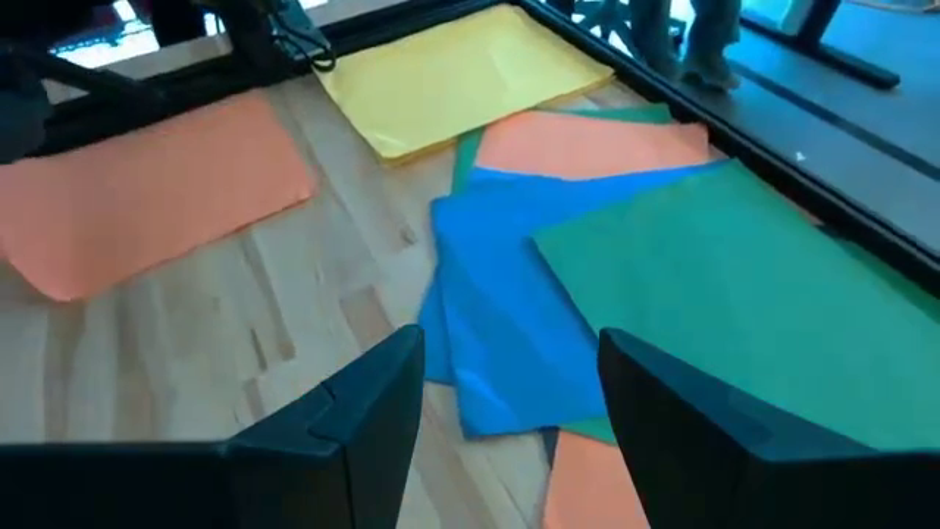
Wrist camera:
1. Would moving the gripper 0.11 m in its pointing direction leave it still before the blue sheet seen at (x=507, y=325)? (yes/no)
yes
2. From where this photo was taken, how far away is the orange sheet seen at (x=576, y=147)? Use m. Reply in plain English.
About 0.494 m from the camera.
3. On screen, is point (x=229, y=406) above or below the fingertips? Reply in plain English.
In the shot, point (x=229, y=406) is below the fingertips.
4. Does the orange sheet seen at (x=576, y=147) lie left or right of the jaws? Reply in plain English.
My answer: right.
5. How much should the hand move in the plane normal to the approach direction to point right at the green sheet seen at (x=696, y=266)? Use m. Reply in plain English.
Move 0.176 m to the right and 0.084 m down.
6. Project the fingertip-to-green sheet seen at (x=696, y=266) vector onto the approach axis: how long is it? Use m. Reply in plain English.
About 0.267 m.
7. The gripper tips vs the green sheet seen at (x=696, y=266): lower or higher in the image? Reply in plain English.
The gripper tips are lower in the image.
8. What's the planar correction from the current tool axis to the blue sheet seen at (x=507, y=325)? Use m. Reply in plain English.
The in-plane displacement from the gripper axis to the blue sheet seen at (x=507, y=325) amounts to 0.019 m to the right and 0.117 m down.
